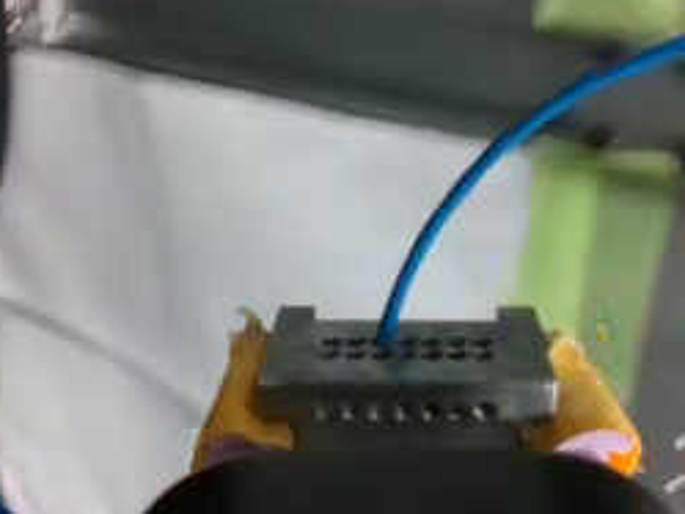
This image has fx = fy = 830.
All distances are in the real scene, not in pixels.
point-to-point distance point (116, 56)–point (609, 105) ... 253 mm.
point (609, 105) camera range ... 282 mm.
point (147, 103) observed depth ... 416 mm.
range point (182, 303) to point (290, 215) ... 98 mm.
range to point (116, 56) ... 423 mm.
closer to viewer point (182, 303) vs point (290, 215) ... Point (290, 215).
